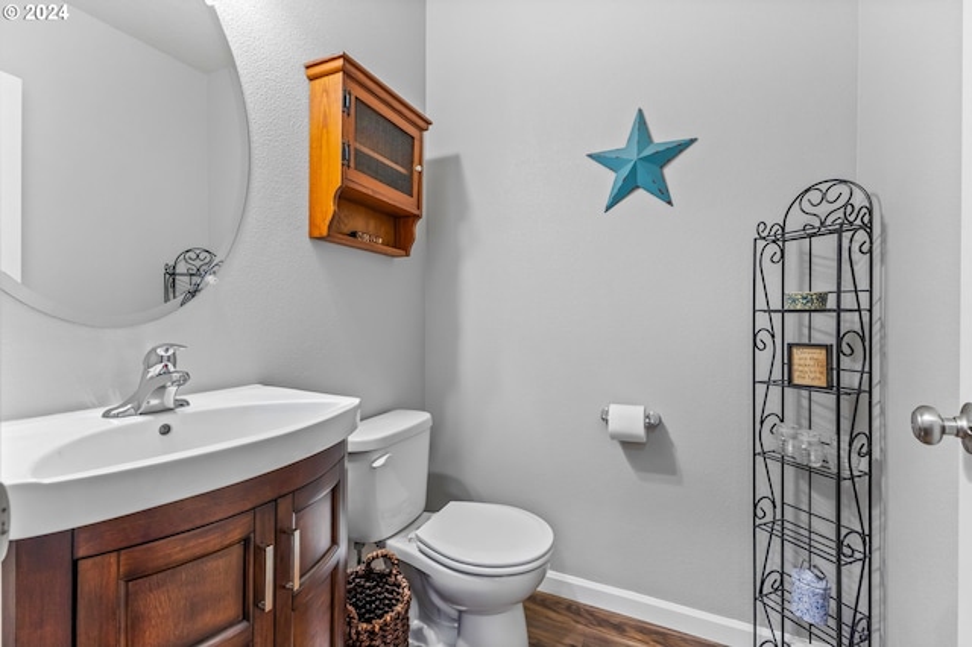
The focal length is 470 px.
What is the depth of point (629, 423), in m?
1.671
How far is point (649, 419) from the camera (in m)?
1.691
